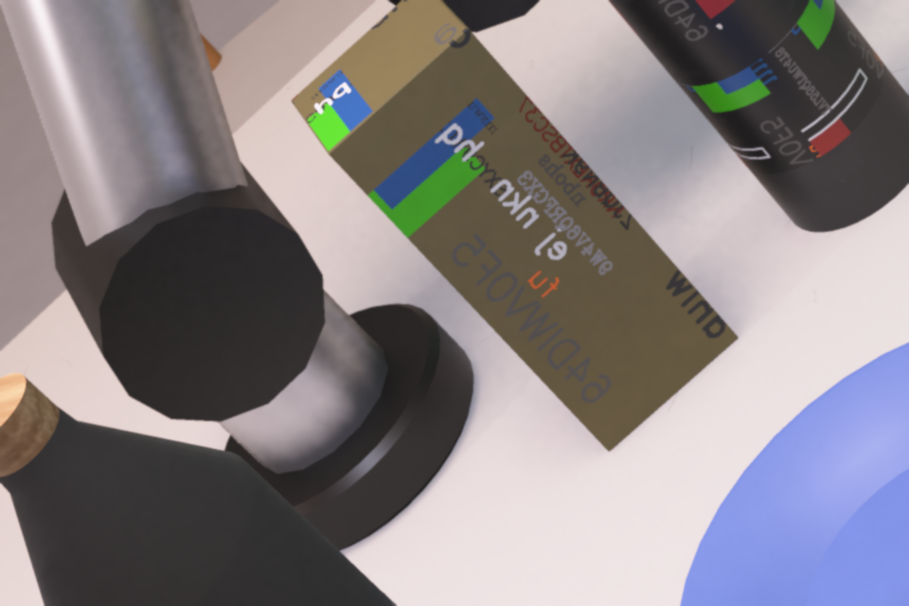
Camera distance of the box at (512, 217)? Measure in centimeters. Leave out the unit.
112.9
From the camera's viewpoint, is the surface at (829, 497) closer in than the surface at (215, 376)?
Yes
What's the depth to the surface at (801, 2)? Measure in centimeters. Leave out the unit.
113.9
What depth does the camera see the surface at (399, 203) at? Measure in centimeters. Leave out the unit.
111.1
What is the distance between the camera and the surface at (65, 197)? Measure in centimeters. Leave out the unit.
127.7
Tell me the distance between the camera and the surface at (54, 569). Measure in centimeters. Leave out the unit.
86.5
Say the depth of the surface at (792, 422). Measure in centimeters. Leave out the unit.
107.8
